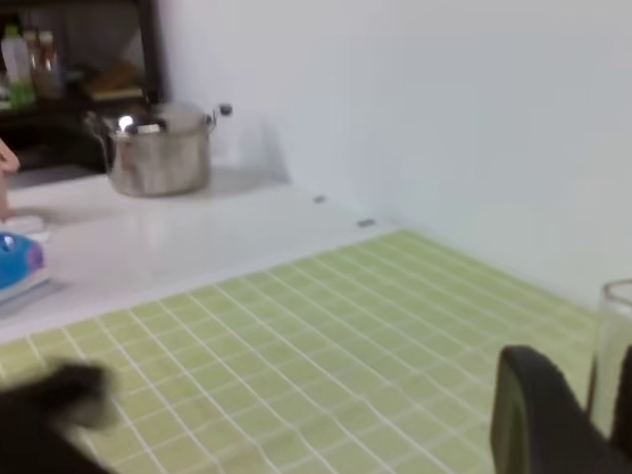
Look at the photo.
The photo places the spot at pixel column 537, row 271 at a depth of 900 mm.
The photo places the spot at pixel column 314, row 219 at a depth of 1180 mm.
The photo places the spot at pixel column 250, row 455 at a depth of 593 mm.
